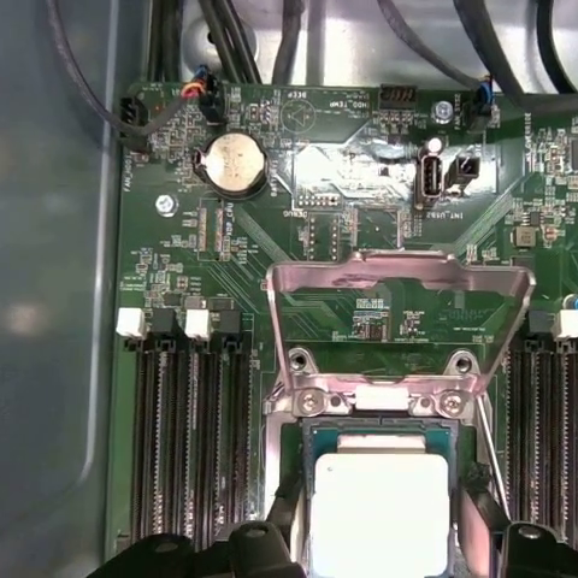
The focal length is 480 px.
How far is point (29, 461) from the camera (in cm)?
12.4
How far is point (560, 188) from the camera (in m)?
0.17
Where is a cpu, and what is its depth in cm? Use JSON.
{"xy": [379, 513], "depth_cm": 14.8}
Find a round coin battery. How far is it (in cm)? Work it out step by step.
Pixel: (234, 163)
Edge pixels: (215, 138), (250, 197)
Apparent span = sqrt((250 - 215)^2 + (197 - 138)^2) = 69 px
True span: about 2.3 cm
Distance from the camera = focal length * true span / apparent span = 480 * 2.3 / 69 = 16.0 cm
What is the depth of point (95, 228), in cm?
15.5
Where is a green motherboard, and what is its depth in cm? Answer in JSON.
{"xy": [572, 217], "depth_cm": 16.8}
